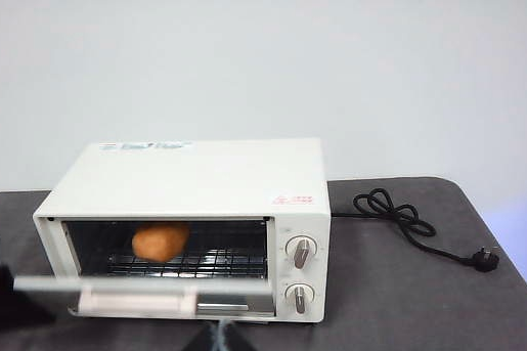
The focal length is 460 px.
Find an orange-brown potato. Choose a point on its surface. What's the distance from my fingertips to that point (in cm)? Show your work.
Where the fingertips would meet: at (221, 333), depth ≈ 13.4 cm
Orange-brown potato: at (158, 240), depth ≈ 59.7 cm
Forward = object depth − fingertip depth = 59.7 − 13.4 = 46.3 cm
Right of the fingertips ≈ -8.3 cm
Down from the fingertips ≈ -3.0 cm
Distance = √(forward² + right² + down²) = √(46.3² + (-8.3)² + (-3.0)²) = 47.1 cm
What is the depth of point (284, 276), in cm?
58.5
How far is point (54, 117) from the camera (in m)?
0.938
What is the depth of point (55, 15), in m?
0.830
